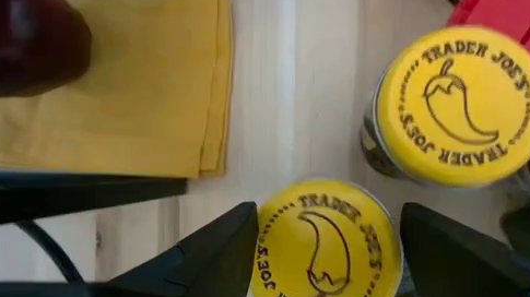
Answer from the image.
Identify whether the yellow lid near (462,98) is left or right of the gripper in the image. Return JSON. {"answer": "right"}
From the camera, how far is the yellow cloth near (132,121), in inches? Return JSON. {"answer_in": 8.8}
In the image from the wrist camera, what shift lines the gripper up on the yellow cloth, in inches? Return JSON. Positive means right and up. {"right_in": -4.4, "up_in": 0.1}
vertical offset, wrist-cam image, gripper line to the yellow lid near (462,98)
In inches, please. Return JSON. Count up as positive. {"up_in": 1.5}
